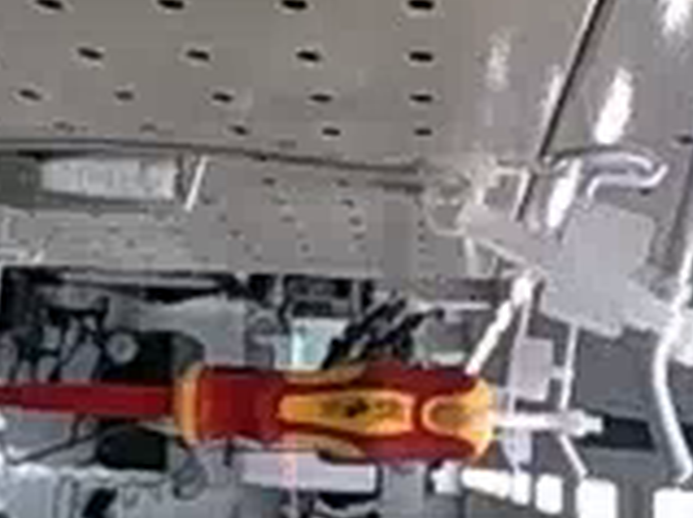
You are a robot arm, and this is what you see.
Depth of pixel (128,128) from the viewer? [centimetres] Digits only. 30.9
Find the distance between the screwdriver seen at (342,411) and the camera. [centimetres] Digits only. 30.6
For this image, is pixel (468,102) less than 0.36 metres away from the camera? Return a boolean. True
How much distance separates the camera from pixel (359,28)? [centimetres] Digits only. 22.8
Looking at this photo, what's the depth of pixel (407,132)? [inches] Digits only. 11.8
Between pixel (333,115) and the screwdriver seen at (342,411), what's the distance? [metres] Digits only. 0.094
